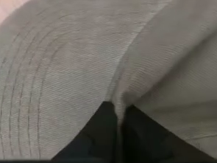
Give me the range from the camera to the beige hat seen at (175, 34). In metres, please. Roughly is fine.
0.10 m
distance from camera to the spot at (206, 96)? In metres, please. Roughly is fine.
0.11 m
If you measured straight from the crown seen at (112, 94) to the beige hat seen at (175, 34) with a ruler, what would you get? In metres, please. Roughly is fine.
0.04 m
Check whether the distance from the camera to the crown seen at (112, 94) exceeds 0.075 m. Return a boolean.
true
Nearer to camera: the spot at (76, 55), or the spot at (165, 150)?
the spot at (165, 150)
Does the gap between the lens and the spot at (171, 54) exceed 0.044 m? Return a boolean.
true
